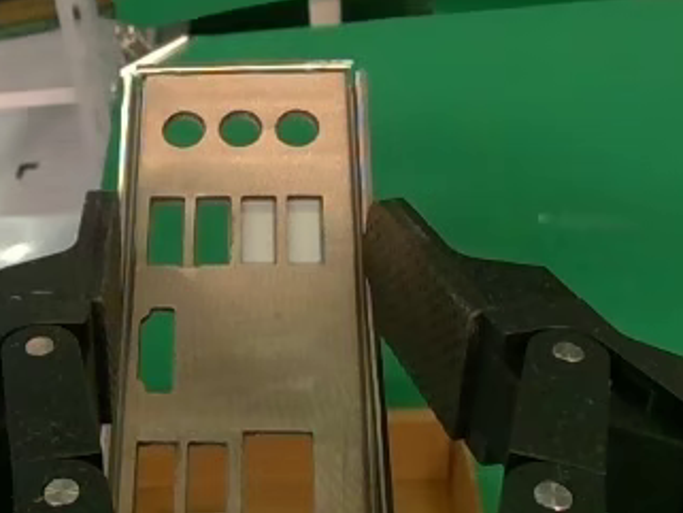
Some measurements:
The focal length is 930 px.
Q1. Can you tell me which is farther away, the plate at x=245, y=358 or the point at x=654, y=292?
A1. point at x=654, y=292

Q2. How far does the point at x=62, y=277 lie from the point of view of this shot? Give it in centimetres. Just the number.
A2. 13.6

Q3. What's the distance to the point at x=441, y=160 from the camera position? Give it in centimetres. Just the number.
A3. 69.9

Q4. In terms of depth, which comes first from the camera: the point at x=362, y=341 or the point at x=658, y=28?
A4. point at x=362, y=341

